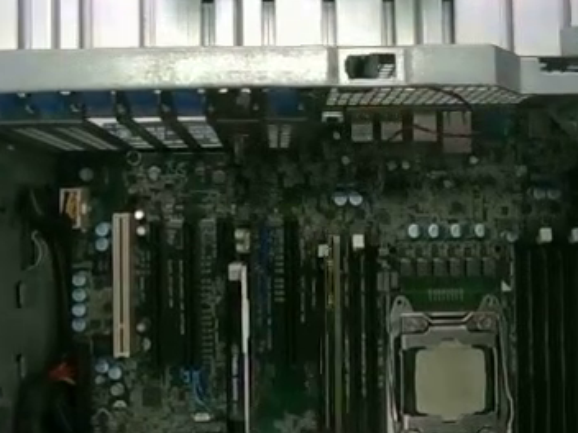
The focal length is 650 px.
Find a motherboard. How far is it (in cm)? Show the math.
Position in the image: (270, 294)
Opposite edges: (77, 344), (521, 312)
Size in pixels = sqrt((521 - 77)^2 + (344 - 312)^2) = 445 px
Actual size: about 27.4 cm
Depth = focal length * actual size / size in pixels = 650 * 27.4 / 445 = 40.0 cm
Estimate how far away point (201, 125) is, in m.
0.32
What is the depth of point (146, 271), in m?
0.40
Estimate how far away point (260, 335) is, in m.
0.40
